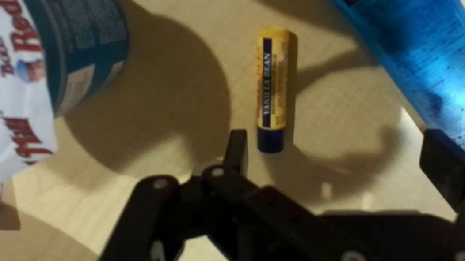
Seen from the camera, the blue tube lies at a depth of 15.5 centimetres.
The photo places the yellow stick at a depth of 16.5 centimetres.
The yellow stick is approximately 1.5 centimetres in width.
